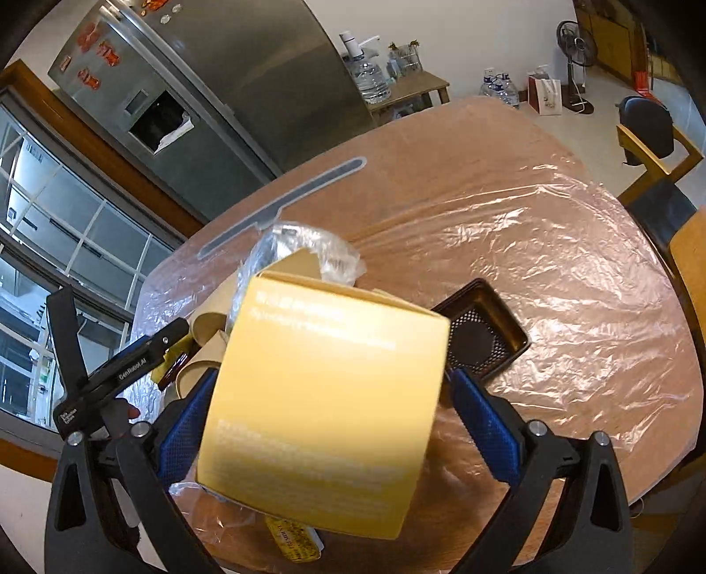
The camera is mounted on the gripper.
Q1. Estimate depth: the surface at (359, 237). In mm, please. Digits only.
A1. 237

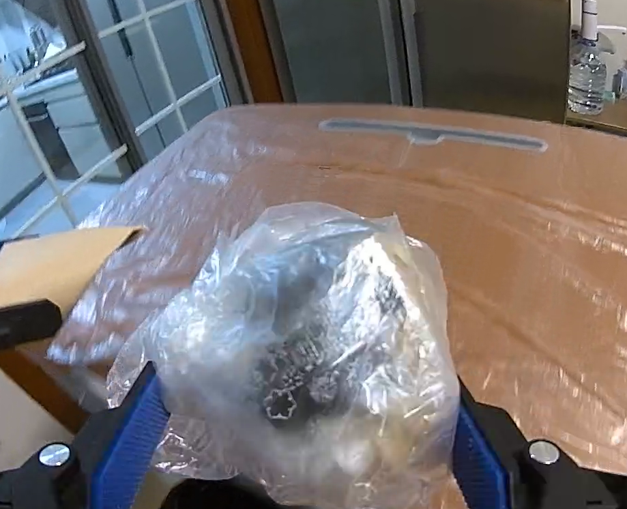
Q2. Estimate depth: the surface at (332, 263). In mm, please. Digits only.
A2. 92

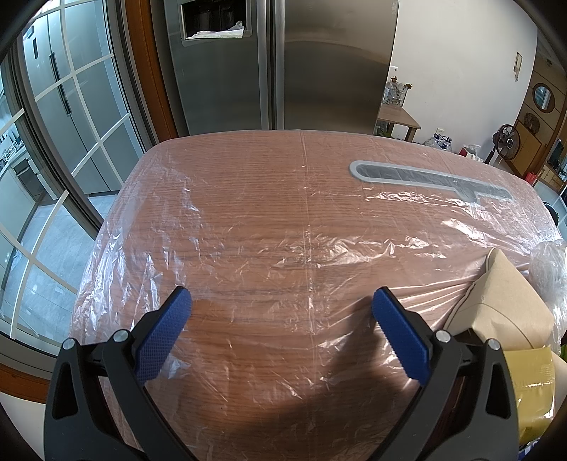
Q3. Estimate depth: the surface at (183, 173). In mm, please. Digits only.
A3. 167

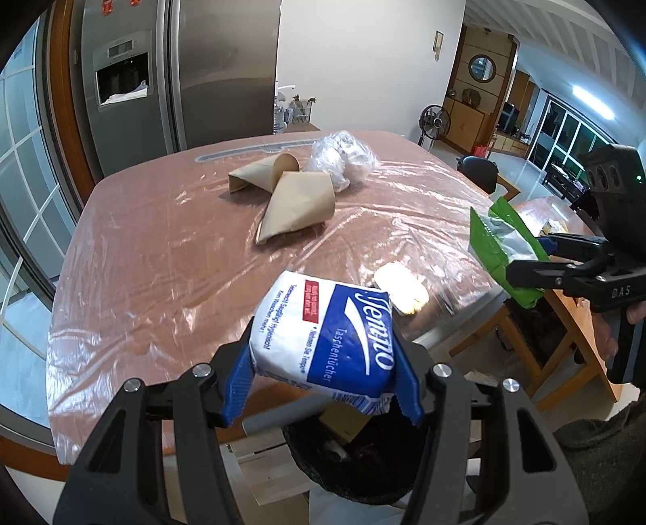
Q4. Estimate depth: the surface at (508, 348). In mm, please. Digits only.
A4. 1054

